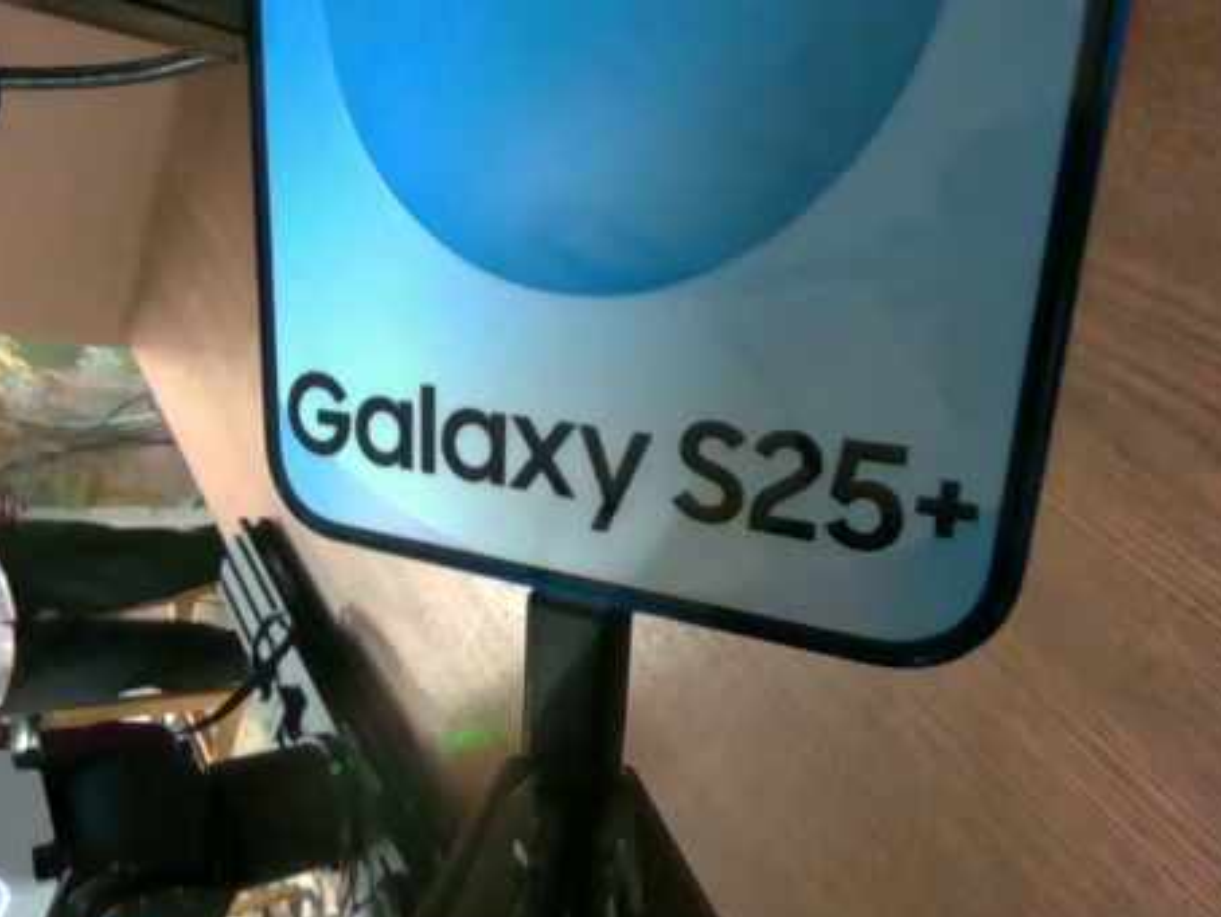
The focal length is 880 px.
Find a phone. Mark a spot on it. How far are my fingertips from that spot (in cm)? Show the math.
Where the fingertips would meet: pixel (582, 801), depth ≈ 9.5 cm
Phone: pixel (673, 232), depth ≈ 7.2 cm
Ahead = object depth - fingertip depth = 7.2 - 9.5 = -2.3 cm
Right of the fingertips ≈ 0.8 cm
Down from the fingertips ≈ -5.5 cm
Distance = sqrt(ahead^2 + right^2 + down^2) = sqrt((-2.3)^2 + 0.8^2 + (-5.5)^2) = 6.0 cm
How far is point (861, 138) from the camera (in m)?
0.065
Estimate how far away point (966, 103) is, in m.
0.062
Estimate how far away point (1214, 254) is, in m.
0.205
